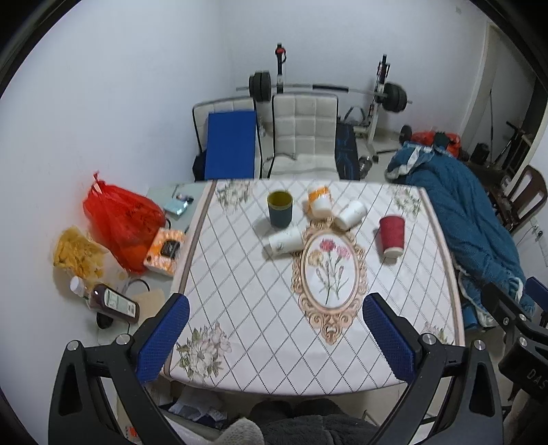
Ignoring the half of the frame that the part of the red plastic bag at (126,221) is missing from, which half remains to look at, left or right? left
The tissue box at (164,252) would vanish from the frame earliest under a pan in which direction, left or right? right
